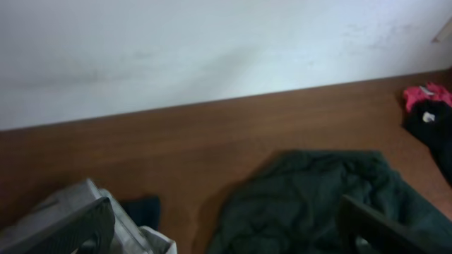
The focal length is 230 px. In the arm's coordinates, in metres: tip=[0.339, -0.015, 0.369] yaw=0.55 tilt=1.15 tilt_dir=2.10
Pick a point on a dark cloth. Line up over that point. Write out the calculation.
Dark cloth: at (280, 210)
Where the gripper would land: below the picture
Offset right in the picture ≈ 0.134 m
Offset up in the picture ≈ 0.137 m
Picture right, in the arm's axes = (cos(yaw), sin(yaw)) = (cos(0.55), sin(0.55)) = (0.853, 0.523)
Picture up, in the arm's axes = (-sin(yaw), cos(yaw)) = (-0.523, 0.853)
Move = offset right × picture right + offset up × picture up = 0.134 × (0.853, 0.523) + 0.137 × (-0.523, 0.853) = (0.043, 0.187) m
Goal = tip + move = (0.339, -0.015) + (0.043, 0.187) = (0.382, 0.172) m
Distance to move = √(0.043² + 0.187²) = 0.192 m
Lined up already (within 0.02 m)? 0.192 ≥ 0.02, so no
